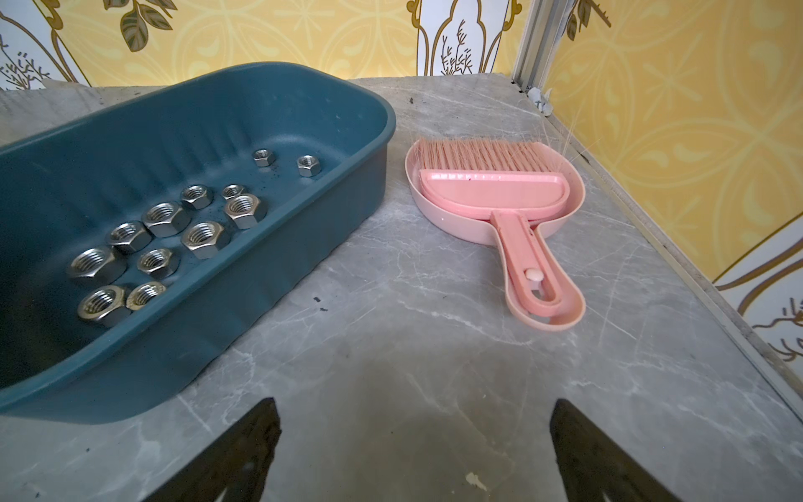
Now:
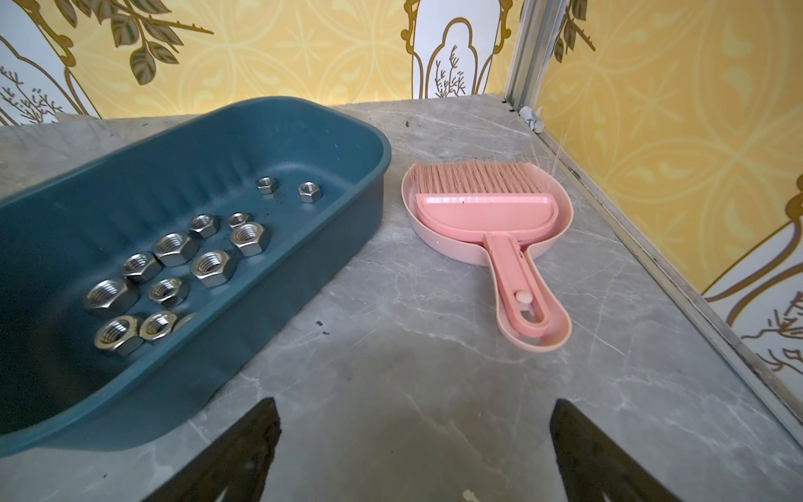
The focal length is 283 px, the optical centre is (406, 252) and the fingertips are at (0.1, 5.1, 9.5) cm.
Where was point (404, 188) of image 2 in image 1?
[408, 164]
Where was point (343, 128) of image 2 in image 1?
[345, 97]
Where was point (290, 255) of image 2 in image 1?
[284, 222]
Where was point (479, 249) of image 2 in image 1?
[487, 226]
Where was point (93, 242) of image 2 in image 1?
[78, 208]
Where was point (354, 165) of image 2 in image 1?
[356, 137]
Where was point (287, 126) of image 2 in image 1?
[286, 95]
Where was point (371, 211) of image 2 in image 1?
[373, 184]
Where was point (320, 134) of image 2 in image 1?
[321, 104]
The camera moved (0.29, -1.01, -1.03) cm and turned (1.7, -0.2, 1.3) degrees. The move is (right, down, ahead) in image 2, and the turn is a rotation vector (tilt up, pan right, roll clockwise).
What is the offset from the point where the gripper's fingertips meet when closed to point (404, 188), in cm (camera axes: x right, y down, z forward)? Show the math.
Same point in image 1: (408, 164)
Lens distortion: small, but non-square pixels can throw off triangulation
Depth ≈ 27.0 cm
Right of the camera ≈ -0.2 cm
Down from the camera ≈ -5.7 cm
Offset = (right, down, depth) - fingertips = (-0.2, -5.7, 27.0) - (0.1, 5.1, 9.5) = (-0.3, -10.8, 17.5) cm
Would the fingertips close on that exact spot? no
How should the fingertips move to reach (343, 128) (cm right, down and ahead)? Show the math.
Same point in image 1: (345, 97)
Lens distortion: small, but non-square pixels can throw off triangulation
Depth ≈ 24.8 cm
Right of the camera ≈ -5.6 cm
Down from the camera ≈ -10.1 cm
Offset = (right, down, depth) - fingertips = (-5.6, -10.1, 24.8) - (0.1, 5.1, 9.5) = (-5.7, -15.2, 15.3) cm
Would the fingertips close on that exact spot? no
